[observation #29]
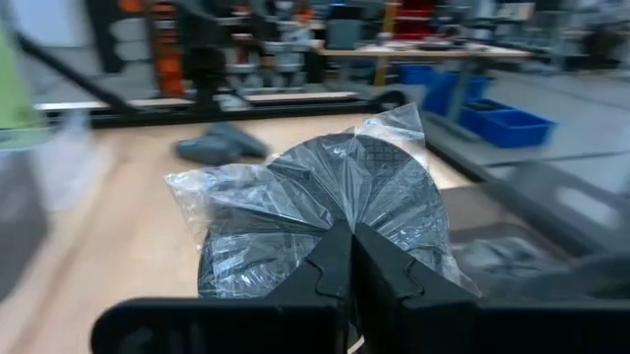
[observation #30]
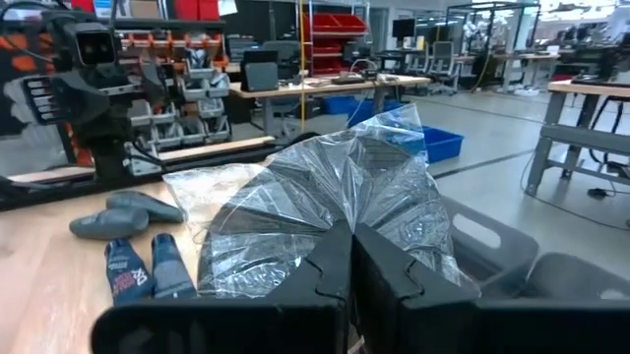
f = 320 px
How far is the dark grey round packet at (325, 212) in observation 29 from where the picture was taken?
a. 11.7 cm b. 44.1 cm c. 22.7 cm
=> a
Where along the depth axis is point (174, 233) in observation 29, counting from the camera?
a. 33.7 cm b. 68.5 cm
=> a
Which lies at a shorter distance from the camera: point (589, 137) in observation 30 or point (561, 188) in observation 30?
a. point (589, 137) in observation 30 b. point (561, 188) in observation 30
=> a
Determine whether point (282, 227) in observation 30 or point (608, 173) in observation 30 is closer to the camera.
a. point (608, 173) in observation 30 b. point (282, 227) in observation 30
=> b
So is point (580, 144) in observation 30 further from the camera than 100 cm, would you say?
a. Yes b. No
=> a
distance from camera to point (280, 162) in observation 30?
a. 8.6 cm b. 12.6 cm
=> b
